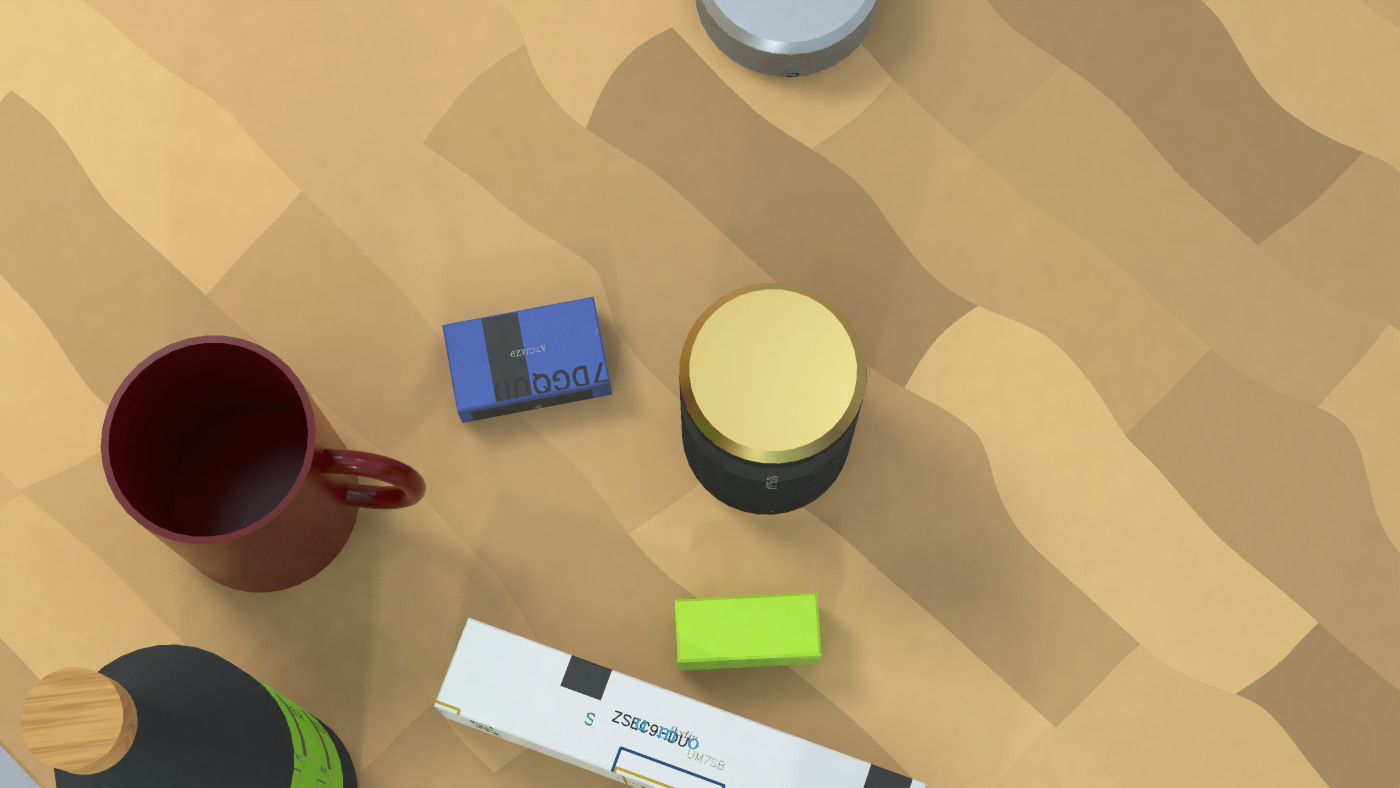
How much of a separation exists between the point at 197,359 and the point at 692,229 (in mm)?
236

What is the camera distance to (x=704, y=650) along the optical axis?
93.2cm

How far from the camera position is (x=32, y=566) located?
97.1cm

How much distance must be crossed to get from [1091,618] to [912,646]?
0.078 m

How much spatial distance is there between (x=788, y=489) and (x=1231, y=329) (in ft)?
0.734

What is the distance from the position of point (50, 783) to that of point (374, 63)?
351 millimetres

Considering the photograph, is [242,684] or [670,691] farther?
[670,691]

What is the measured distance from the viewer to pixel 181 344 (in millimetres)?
878

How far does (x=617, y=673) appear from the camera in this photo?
2.994 ft

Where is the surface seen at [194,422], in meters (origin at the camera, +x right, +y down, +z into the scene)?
(-0.218, 0.012, 0.961)

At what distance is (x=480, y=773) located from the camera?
94.8 centimetres

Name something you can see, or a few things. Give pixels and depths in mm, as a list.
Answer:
- block (747, 631): 934 mm
- mug (236, 460): 978 mm

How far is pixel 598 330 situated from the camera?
0.973 metres

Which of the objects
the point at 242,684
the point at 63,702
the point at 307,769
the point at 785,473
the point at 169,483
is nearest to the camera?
the point at 63,702

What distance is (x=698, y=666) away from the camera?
3.105 ft

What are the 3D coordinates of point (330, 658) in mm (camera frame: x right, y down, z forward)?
(-159, 114, 960)

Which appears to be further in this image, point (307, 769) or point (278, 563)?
point (278, 563)

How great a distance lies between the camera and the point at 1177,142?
101.8 cm
